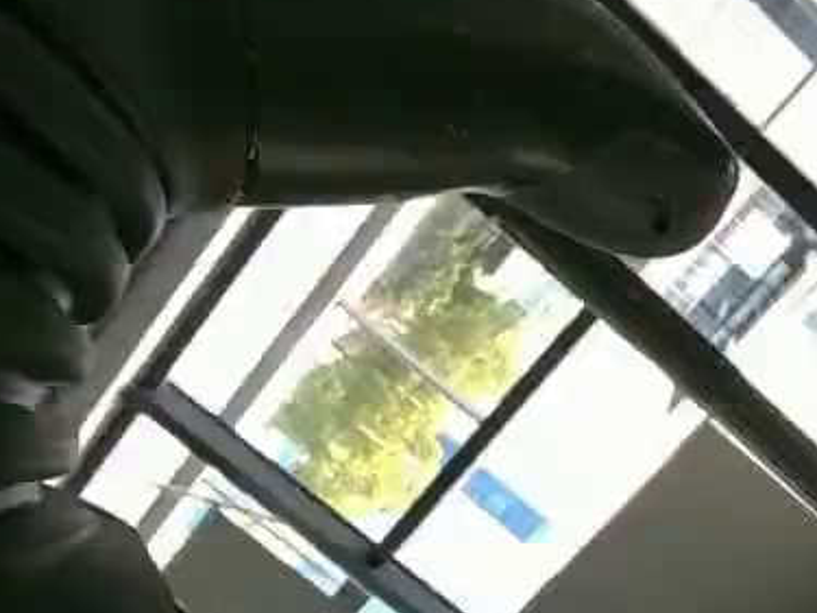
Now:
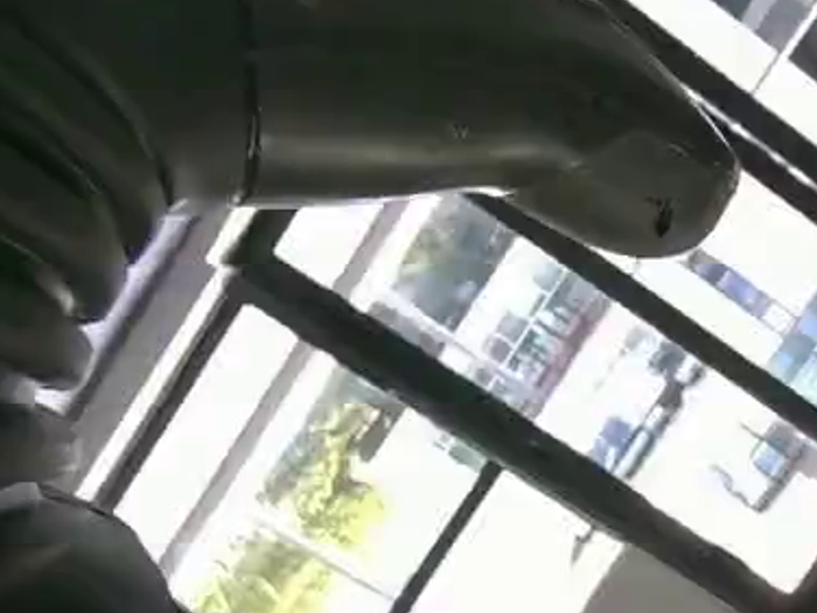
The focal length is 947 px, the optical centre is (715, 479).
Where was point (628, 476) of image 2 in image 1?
[733, 336]
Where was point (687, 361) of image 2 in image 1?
[809, 228]
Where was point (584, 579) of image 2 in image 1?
[671, 434]
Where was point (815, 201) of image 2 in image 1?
out of view
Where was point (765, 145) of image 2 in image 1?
out of view
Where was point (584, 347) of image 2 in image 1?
hidden
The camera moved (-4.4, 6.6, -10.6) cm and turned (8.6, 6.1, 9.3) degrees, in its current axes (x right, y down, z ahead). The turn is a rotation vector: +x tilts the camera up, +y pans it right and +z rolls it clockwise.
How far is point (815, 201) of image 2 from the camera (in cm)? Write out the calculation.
Match in image 1: out of view, so can't triangulate
Depth by eye ≈ 331.4 cm
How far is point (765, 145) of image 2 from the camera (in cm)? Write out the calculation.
Match in image 1: out of view, so can't triangulate
Depth by eye ≈ 324.5 cm
